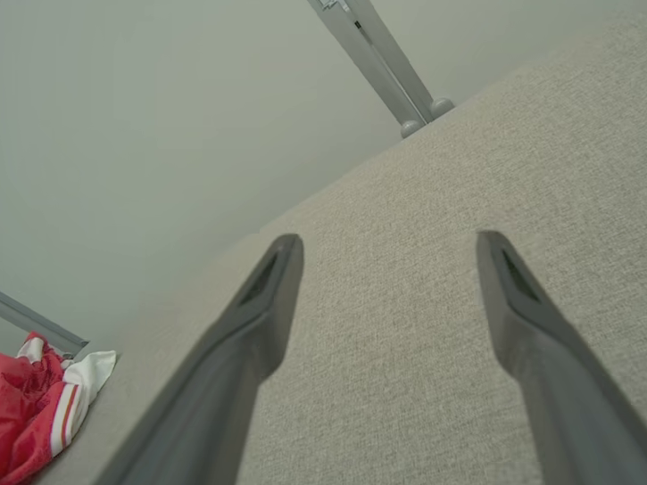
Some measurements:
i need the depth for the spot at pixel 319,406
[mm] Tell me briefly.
Depth: 254 mm.
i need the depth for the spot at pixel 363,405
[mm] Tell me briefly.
Depth: 232 mm.
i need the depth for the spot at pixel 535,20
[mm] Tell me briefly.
Depth: 569 mm.
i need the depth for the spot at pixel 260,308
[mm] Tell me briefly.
Depth: 87 mm.
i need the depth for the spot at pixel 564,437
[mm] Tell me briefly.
Depth: 63 mm.
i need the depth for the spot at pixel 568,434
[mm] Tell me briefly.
Depth: 63 mm.
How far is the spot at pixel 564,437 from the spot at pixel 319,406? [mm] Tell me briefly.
Somewhere around 205 mm.
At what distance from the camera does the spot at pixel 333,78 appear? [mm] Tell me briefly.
About 657 mm.
